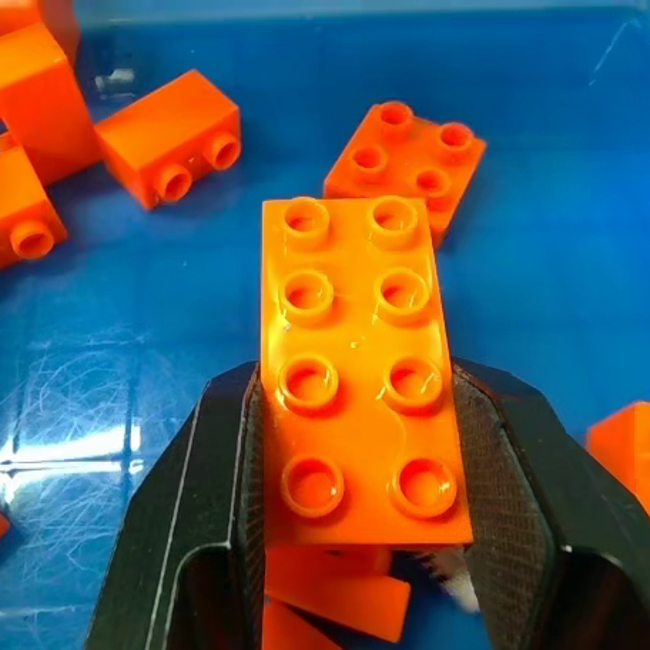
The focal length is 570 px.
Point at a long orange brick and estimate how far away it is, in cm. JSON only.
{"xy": [362, 377], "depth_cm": 9.4}
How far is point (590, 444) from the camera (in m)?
0.12
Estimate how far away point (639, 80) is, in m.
0.17
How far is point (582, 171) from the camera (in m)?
0.16
